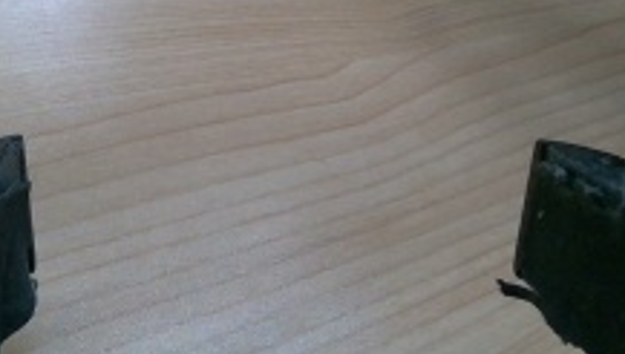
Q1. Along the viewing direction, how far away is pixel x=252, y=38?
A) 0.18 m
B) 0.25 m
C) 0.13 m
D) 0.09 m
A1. A

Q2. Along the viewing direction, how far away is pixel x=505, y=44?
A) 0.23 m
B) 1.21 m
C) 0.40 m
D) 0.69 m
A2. A

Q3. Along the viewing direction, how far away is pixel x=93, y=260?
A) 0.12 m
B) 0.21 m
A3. A

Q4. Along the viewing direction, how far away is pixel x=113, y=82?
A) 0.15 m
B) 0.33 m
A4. A

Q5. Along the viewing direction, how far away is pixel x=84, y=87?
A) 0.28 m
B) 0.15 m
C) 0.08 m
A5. B

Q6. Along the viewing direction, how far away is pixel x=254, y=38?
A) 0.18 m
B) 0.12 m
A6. A

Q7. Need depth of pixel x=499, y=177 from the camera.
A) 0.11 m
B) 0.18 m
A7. B

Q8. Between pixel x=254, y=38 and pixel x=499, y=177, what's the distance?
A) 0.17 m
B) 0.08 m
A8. B

